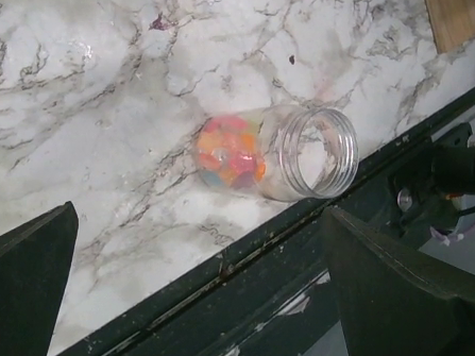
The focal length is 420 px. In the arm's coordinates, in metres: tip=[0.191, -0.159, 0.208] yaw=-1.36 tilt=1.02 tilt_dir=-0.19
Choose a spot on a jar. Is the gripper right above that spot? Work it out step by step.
Jar: at (283, 152)
Spot straight below the gripper: (70, 194)
Error right in the image ≈ 0.108 m
Error up in the image ≈ 0.029 m
Image right, in the arm's axes = (cos(yaw), sin(yaw)) = (cos(-1.36), sin(-1.36)) = (0.209, -0.978)
Image up, in the arm's axes = (-sin(yaw), cos(yaw)) = (0.978, 0.209)
Move = error right × image right + error up × image up = 0.108 × (0.209, -0.978) + 0.029 × (0.978, 0.209) = (0.051, -0.100) m
New position = tip + move = (0.191, -0.159) + (0.051, -0.100) = (0.242, -0.259) m
Length of the move = √(0.051² + (-0.100)²) = 0.112 m
Lined up (within 0.02 m)? 0.112 ≥ 0.02, so no
